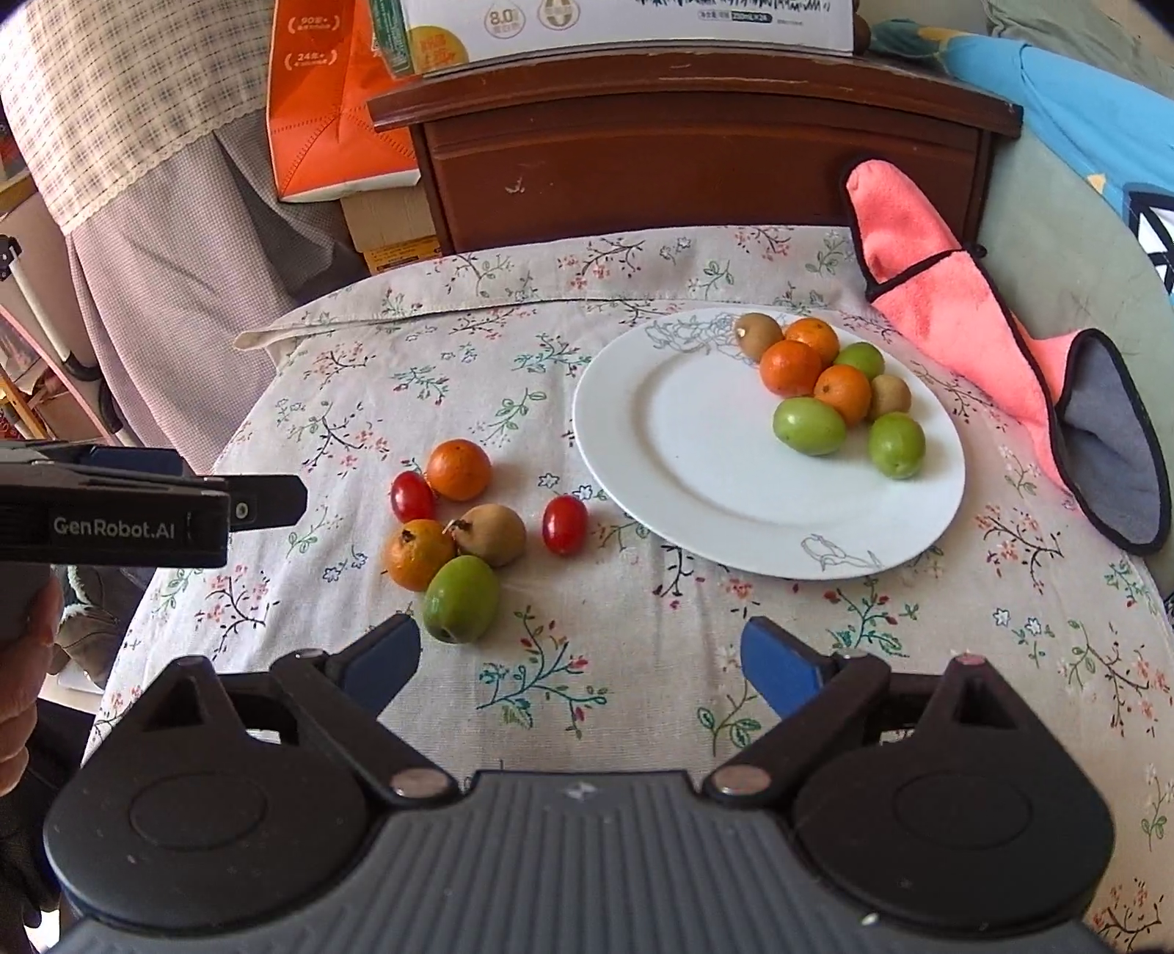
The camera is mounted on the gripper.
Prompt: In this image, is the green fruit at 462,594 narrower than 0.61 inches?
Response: No.

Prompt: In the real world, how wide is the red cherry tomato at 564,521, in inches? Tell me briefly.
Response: Close to 0.7 inches.

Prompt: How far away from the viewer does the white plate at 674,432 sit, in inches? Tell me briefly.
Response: I'd estimate 10.6 inches.

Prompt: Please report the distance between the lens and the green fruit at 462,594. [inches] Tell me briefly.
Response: I'd estimate 7.8 inches.

